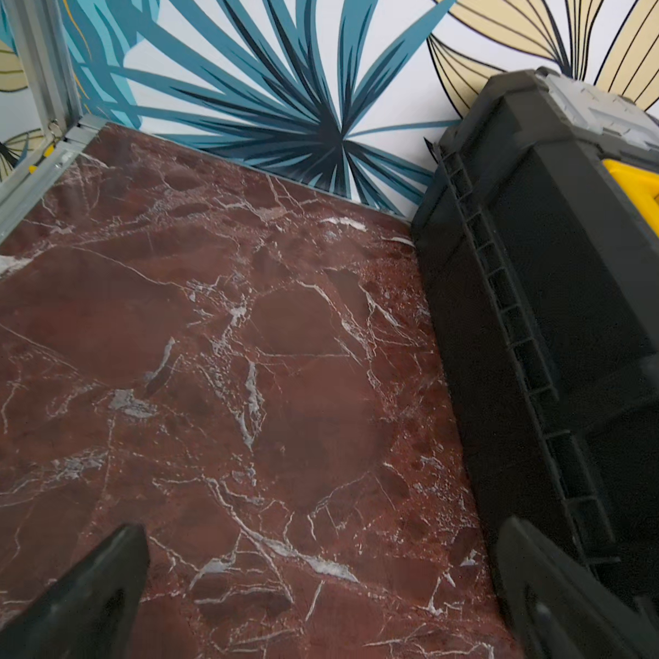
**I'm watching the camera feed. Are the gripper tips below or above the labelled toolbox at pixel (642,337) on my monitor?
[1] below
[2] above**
[1] below

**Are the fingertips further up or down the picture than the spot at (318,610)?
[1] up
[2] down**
[1] up

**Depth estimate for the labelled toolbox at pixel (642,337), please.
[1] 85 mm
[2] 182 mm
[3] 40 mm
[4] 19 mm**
[2] 182 mm

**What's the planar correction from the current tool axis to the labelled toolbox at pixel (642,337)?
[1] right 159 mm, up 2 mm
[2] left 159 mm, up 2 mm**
[1] right 159 mm, up 2 mm

